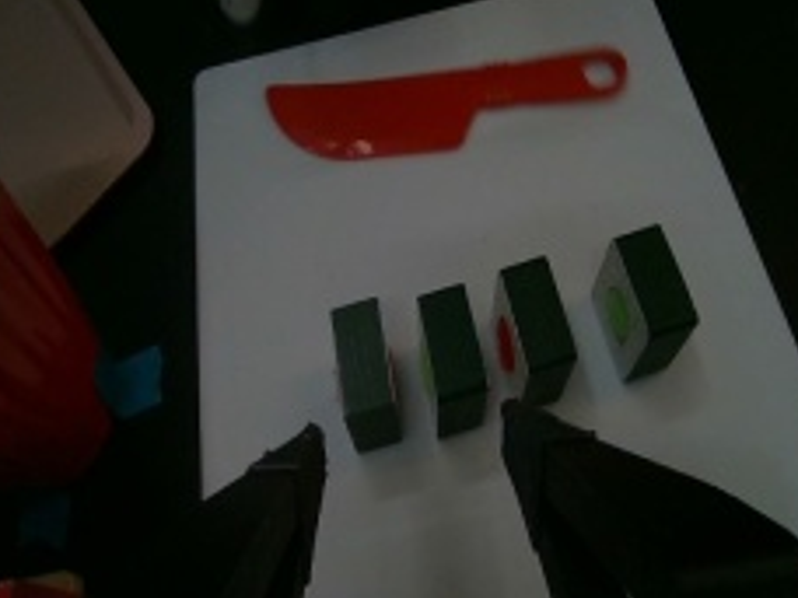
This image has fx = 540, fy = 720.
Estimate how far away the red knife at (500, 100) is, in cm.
26.1
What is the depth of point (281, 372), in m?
0.228
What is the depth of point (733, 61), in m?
0.259
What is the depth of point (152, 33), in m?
0.299
